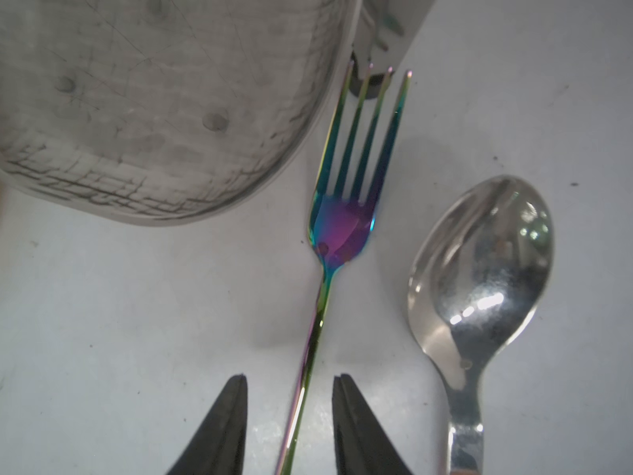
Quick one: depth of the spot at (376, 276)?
10.5 cm.
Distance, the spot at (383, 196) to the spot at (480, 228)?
3.3 cm.
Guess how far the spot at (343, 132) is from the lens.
10.2 cm.
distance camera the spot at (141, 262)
10.9 cm.
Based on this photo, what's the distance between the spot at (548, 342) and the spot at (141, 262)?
16.2 cm.
